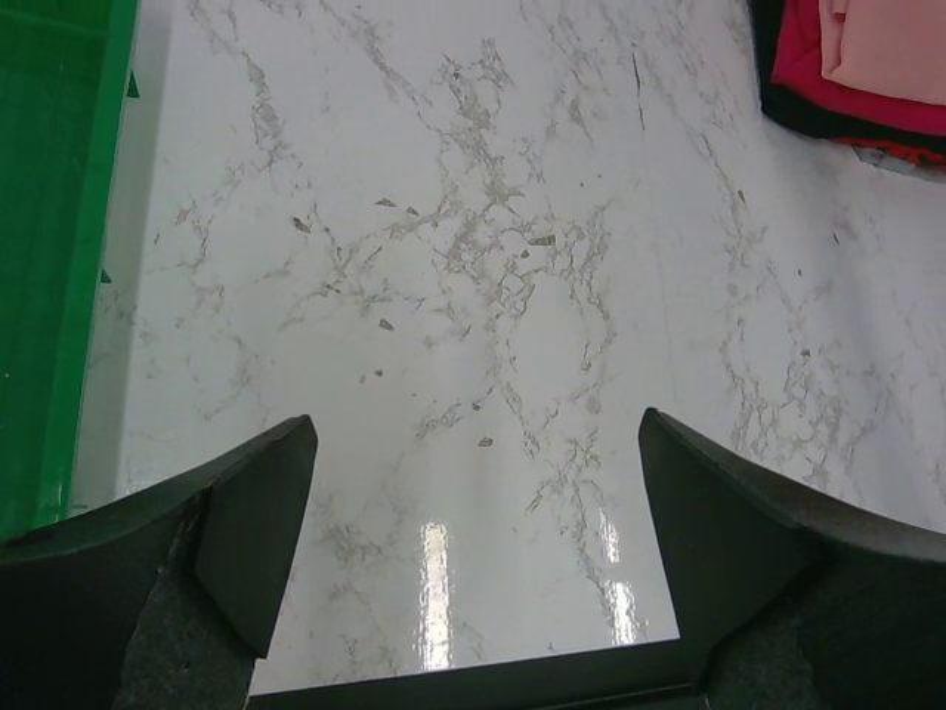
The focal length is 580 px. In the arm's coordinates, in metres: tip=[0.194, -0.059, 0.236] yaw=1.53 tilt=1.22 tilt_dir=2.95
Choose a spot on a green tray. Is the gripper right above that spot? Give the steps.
Green tray: at (64, 48)
Going straight down, the gripper lands at: (339, 495)
Gap right in the image ≈ -0.188 m
Gap up in the image ≈ 0.265 m
Image right, in the arm's axes = (cos(yaw), sin(yaw)) = (cos(1.53), sin(1.53)) = (0.041, 0.999)
Image up, in the arm's axes = (-sin(yaw), cos(yaw)) = (-0.999, 0.041)
Move = gap right × image right + gap up × image up = -0.188 × (0.041, 0.999) + 0.265 × (-0.999, 0.041) = (-0.272, -0.177) m
Target = tip + move = (0.194, -0.059) + (-0.272, -0.177) = (-0.078, -0.236) m
Length of the move = √((-0.272)² + (-0.177)²) = 0.325 m
Lined up (within 0.02 m)? 0.325 ≥ 0.02, so no
